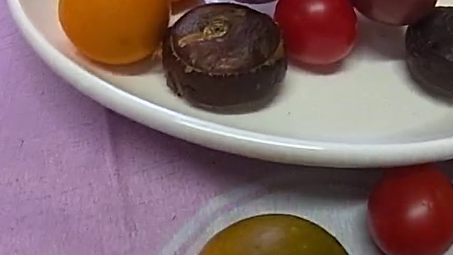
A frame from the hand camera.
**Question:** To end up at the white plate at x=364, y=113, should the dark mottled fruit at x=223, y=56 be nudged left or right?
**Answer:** right

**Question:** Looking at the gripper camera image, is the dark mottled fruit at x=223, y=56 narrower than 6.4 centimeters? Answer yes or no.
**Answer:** yes

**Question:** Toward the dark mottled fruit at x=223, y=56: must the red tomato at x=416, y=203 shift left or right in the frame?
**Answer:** left

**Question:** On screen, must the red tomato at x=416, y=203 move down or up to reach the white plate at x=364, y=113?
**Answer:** up

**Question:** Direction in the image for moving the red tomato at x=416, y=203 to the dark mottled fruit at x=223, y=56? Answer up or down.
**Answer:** up

